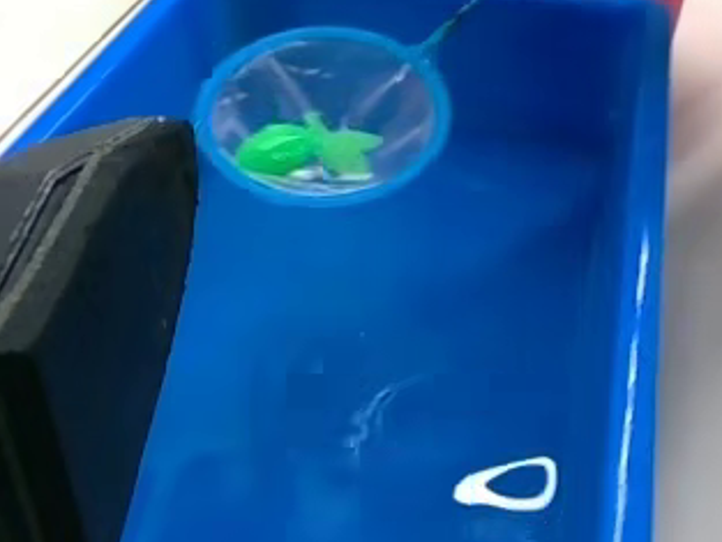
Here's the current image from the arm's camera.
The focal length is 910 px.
The distance from the camera to the spot at pixel (395, 425) comes out to 26.4 cm.
The depth at the spot at pixel (277, 84) is 27.8 cm.
Measured from the camera, the spot at pixel (344, 185) sits behind the spot at pixel (144, 231) by 17.6 cm.
